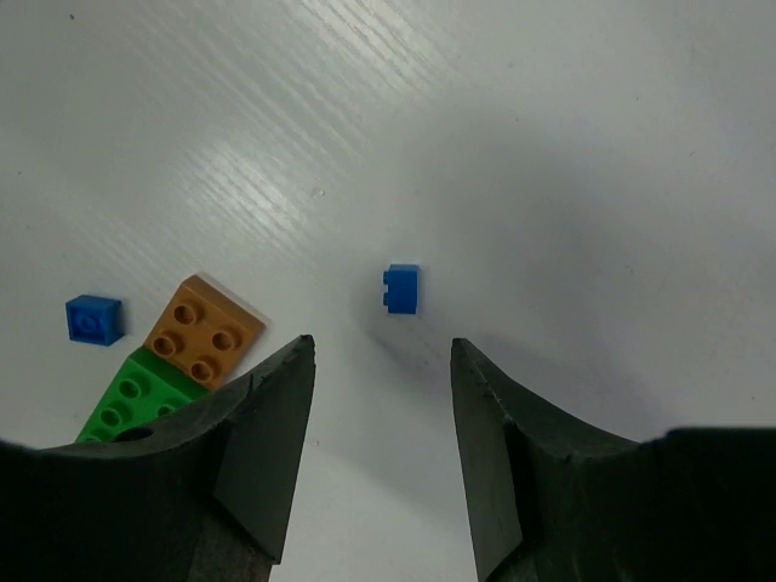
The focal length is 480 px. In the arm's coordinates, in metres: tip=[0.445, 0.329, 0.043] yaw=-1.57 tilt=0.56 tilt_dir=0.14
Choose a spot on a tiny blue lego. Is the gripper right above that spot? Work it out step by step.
Tiny blue lego: pixel (400, 278)
Where the gripper would land: (389, 317)
Error right in the image ≈ 0.004 m
Error up in the image ≈ 0.017 m
Image right, in the arm's axes = (cos(yaw), sin(yaw)) = (cos(-1.57), sin(-1.57)) = (0.001, -1.000)
Image up, in the arm's axes = (-sin(yaw), cos(yaw)) = (1.000, 0.001)
Move = error right * image right + error up * image up = 0.004 * (0.001, -1.000) + 0.017 * (1.000, 0.001) = (0.017, -0.004) m
New position = tip + move = (0.445, 0.329) + (0.017, -0.004) = (0.462, 0.325) m
Distance to move = sqrt(0.017^2 + (-0.004)^2) = 0.017 m
Lined up (within 0.02 m)? 0.017 < 0.02, so yes
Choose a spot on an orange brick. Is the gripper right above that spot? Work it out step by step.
Orange brick: pixel (203, 332)
Where the gripper would land: (389, 317)
Error right in the image ≈ -0.067 m
Error up in the image ≈ -0.005 m
Image right, in the arm's axes = (cos(yaw), sin(yaw)) = (cos(-1.57), sin(-1.57)) = (0.001, -1.000)
Image up, in the arm's axes = (-sin(yaw), cos(yaw)) = (1.000, 0.001)
Move = error right * image right + error up * image up = -0.067 * (0.001, -1.000) + (-0.005) * (1.000, 0.001) = (-0.005, 0.067) m
New position = tip + move = (0.445, 0.329) + (-0.005, 0.067) = (0.440, 0.396) m
Distance to move = sqrt((-0.005)^2 + 0.067^2) = 0.067 m
Lined up (within 0.02 m)? 0.067 >= 0.02, so no
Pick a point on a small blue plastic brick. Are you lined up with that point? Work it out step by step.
Small blue plastic brick: pixel (92, 315)
Where the gripper would land: (389, 317)
Error right in the image ≈ -0.112 m
Error up in the image ≈ -0.001 m
Image right, in the arm's axes = (cos(yaw), sin(yaw)) = (cos(-1.57), sin(-1.57)) = (0.001, -1.000)
Image up, in the arm's axes = (-sin(yaw), cos(yaw)) = (1.000, 0.001)
Move = error right * image right + error up * image up = -0.112 * (0.001, -1.000) + (-0.001) * (1.000, 0.001) = (-0.001, 0.112) m
New position = tip + move = (0.445, 0.329) + (-0.001, 0.112) = (0.444, 0.441) m
Distance to move = sqrt((-0.001)^2 + 0.112^2) = 0.112 m
Lined up (within 0.02 m)? 0.112 >= 0.02, so no
